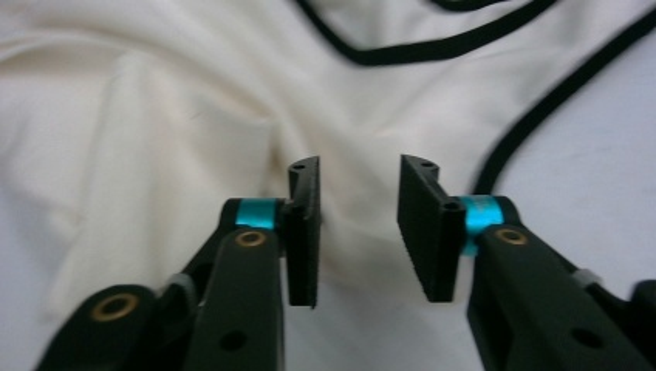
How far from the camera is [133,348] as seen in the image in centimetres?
5.0

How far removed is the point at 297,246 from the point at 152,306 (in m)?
0.036

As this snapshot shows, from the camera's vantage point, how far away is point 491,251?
0.070 meters

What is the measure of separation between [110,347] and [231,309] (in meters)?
0.018

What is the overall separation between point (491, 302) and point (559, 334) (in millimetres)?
19

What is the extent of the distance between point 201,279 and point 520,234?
0.070m

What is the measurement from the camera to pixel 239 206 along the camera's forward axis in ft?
0.292

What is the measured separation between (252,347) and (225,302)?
0.036 ft

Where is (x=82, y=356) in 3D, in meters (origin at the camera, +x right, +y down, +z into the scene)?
(-0.035, 0.025, 0.048)

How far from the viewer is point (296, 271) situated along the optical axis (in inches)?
3.37

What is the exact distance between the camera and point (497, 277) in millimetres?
65

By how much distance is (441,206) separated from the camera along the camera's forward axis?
0.080 m

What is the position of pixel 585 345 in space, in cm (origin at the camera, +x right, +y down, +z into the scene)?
(4.0, 2.5, 5.2)

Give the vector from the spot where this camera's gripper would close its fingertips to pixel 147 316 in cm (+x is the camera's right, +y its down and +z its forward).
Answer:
(-3.8, 1.5, -5.7)

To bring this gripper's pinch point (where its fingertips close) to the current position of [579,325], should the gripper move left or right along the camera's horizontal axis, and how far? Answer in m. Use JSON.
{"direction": "right", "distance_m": 0.031}

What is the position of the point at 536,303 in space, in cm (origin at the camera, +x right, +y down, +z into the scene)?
(3.5, 2.0, 5.6)

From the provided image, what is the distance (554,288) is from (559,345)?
1.4 centimetres

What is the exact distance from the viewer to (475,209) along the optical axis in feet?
0.272

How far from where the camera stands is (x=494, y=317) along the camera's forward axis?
0.068 m

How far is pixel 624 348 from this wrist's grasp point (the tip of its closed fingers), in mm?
74

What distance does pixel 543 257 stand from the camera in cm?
6.7
